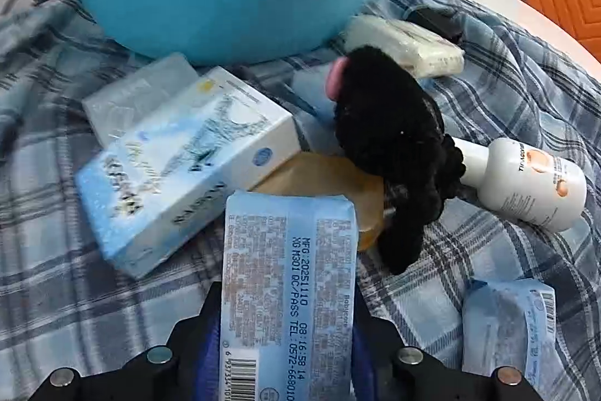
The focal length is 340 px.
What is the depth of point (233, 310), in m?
0.094
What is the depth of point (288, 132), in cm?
13.0
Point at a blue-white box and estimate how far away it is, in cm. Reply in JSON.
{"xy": [167, 178], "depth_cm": 12.1}
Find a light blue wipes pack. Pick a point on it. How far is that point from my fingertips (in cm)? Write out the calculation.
Where the fingertips would meet: pixel (283, 291), depth ~ 13.1 cm
Light blue wipes pack: pixel (289, 250), depth ~ 9.6 cm
Forward = object depth - fingertip depth = 9.6 - 13.1 = -3.5 cm
Right of the fingertips ~ 0.2 cm
Down from the fingertips ~ -2.1 cm
Total distance = sqrt(forward**2 + right**2 + down**2) = sqrt((-3.5)**2 + 0.2**2 + (-2.1)**2) = 4.1 cm
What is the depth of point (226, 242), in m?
0.097
